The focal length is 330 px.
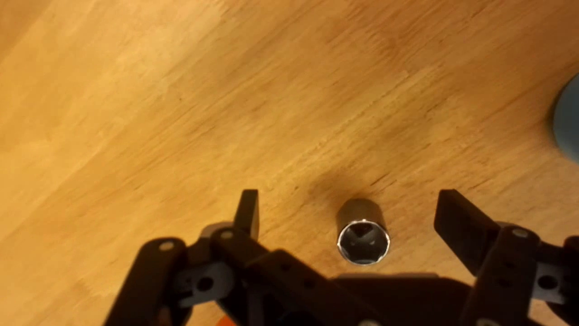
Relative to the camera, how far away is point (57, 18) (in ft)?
0.629

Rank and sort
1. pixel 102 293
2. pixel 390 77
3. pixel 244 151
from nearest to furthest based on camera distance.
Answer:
1. pixel 390 77
2. pixel 244 151
3. pixel 102 293

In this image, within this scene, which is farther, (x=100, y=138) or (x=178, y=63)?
(x=100, y=138)

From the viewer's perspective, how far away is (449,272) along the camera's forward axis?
0.200m

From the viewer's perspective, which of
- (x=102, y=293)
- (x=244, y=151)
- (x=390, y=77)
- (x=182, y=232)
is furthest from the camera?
(x=102, y=293)

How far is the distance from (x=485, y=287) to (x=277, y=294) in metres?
0.051

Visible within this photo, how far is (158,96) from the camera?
19.6 centimetres

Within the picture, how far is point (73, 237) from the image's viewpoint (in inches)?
9.21

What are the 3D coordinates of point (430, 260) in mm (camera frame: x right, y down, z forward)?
(85, 58, 200)

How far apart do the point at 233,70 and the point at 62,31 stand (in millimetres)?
104

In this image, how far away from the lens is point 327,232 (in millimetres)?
205

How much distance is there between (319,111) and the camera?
0.186 metres

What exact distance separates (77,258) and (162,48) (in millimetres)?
164

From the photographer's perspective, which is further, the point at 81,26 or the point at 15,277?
the point at 15,277

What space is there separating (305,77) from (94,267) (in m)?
0.201

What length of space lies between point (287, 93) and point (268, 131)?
0.080 feet

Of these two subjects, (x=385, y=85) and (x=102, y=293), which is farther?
(x=102, y=293)

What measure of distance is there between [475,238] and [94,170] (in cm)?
22.0

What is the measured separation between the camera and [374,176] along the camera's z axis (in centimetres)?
19.1

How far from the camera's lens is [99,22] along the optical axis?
0.189m

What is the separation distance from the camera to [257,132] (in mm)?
194

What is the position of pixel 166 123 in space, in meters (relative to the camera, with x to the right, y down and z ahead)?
(-0.075, -0.025, 0.201)

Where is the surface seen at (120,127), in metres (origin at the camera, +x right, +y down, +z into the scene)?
(-0.105, -0.023, 0.205)
